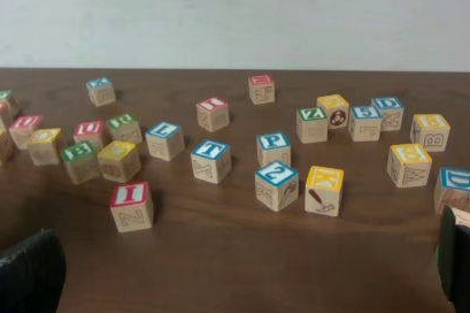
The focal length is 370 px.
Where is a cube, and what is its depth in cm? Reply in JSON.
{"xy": [131, 204], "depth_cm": 31.7}
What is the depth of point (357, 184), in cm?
36.8
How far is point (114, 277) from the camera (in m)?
0.291
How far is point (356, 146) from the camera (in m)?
0.423
